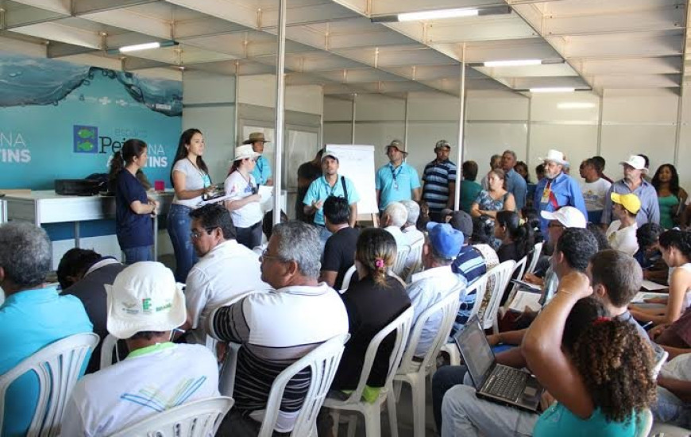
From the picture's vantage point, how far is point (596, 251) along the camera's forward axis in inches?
103

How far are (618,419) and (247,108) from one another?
702 centimetres

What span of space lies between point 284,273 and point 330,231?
5.50 ft

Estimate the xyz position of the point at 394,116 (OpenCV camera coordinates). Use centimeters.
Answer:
(89, -186, 1015)

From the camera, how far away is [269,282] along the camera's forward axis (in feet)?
6.75

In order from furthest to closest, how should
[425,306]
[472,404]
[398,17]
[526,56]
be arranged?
[526,56] > [398,17] > [425,306] > [472,404]

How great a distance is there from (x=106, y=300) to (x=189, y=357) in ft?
2.88

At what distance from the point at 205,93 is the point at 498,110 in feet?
15.8

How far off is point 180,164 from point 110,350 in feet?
8.27

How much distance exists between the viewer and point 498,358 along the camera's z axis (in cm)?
230

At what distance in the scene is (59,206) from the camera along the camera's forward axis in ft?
15.9

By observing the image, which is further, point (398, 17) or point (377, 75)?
point (377, 75)

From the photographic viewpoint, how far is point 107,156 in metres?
7.13

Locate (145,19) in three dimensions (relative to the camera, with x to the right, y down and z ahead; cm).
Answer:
(-186, -185, 518)

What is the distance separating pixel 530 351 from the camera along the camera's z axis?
60.4 inches

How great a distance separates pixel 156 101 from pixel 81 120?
1.16 metres

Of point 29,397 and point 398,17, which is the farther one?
point 398,17

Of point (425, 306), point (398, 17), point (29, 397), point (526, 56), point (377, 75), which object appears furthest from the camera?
point (377, 75)

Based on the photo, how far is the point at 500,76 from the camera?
7668mm

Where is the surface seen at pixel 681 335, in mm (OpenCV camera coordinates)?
(1452, 507, 2410)

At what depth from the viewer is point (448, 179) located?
21.4 ft

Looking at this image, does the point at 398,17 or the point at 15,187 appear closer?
the point at 398,17

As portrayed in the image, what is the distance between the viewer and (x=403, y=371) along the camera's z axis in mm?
2570
